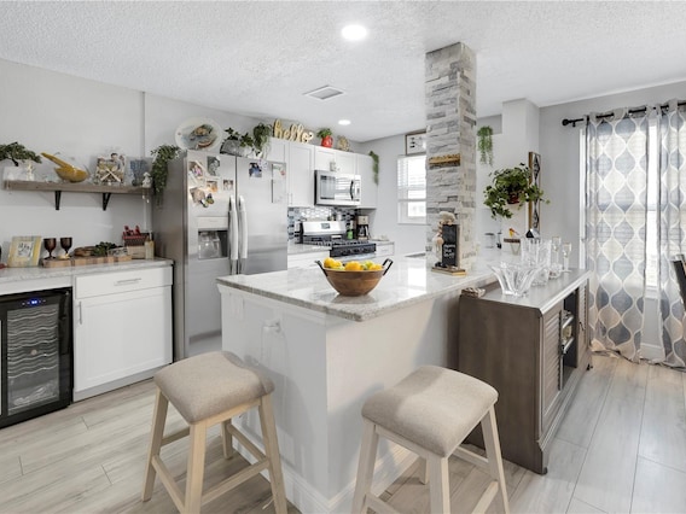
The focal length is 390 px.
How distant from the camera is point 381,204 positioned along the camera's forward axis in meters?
5.73

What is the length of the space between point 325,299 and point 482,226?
3169 mm

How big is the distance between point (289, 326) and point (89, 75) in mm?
3004

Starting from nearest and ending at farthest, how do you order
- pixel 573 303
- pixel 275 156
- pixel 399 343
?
1. pixel 399 343
2. pixel 573 303
3. pixel 275 156

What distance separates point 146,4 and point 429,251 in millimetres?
2283

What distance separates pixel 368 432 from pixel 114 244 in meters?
3.09

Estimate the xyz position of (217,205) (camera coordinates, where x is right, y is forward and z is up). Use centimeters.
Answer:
(-109, 342, 45)

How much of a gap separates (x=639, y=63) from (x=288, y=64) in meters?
2.71

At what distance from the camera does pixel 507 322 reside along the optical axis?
2004 mm

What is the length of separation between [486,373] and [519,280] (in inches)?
21.8

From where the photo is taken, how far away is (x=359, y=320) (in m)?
1.41

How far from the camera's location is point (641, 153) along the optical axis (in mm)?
3392

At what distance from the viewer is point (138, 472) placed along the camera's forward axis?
6.71 feet

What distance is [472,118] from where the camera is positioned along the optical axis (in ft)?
8.97

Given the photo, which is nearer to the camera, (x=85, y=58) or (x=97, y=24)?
(x=97, y=24)

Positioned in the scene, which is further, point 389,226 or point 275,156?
point 389,226

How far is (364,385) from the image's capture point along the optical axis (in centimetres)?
177

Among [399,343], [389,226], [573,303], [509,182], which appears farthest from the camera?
[389,226]

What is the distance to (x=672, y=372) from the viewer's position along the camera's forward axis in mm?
3197

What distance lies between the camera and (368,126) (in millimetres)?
4902

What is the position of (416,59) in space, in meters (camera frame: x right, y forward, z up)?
(0.55, 2.89, 1.48)

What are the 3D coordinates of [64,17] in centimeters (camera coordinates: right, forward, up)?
(-164, 234, 141)

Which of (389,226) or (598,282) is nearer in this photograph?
(598,282)
